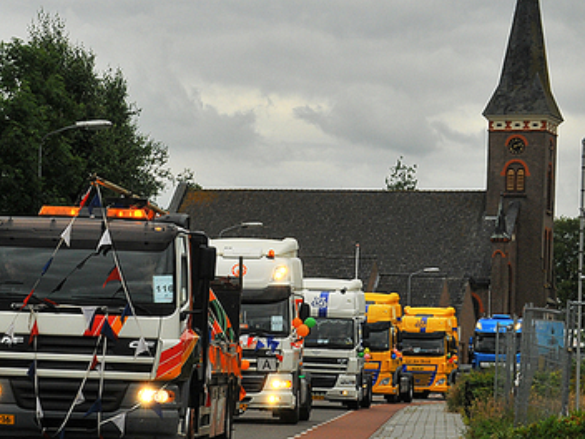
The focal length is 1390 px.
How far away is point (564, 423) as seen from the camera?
10502 millimetres

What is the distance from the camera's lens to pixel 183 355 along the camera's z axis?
1625cm

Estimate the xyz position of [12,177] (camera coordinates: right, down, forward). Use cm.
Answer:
(-833, -127, 4113)

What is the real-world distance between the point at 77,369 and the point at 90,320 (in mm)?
597

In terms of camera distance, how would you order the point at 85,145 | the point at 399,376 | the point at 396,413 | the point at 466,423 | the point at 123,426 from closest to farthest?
the point at 123,426 → the point at 466,423 → the point at 396,413 → the point at 399,376 → the point at 85,145

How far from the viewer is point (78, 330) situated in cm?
1592

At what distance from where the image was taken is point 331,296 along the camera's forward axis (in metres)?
40.5

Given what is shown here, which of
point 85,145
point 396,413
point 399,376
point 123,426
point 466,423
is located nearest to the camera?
point 123,426

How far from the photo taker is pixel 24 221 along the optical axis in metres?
16.6

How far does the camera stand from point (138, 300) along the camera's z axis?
53.1ft

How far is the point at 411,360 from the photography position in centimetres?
5790

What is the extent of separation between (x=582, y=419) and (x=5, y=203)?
107ft

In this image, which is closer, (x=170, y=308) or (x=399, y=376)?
(x=170, y=308)

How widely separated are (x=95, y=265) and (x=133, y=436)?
2.06m

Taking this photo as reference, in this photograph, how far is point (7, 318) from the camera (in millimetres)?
16055

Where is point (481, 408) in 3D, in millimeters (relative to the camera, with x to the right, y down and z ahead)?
(3470, 3473, 25657)

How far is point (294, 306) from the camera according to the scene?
30.7 metres

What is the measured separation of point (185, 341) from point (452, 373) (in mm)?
43134

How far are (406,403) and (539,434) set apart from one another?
1677 inches

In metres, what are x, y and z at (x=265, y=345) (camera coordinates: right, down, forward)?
(-0.59, 2.72, 30.08)

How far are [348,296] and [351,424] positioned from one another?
825 cm

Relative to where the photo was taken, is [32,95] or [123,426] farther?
[32,95]

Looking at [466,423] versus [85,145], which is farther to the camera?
[85,145]
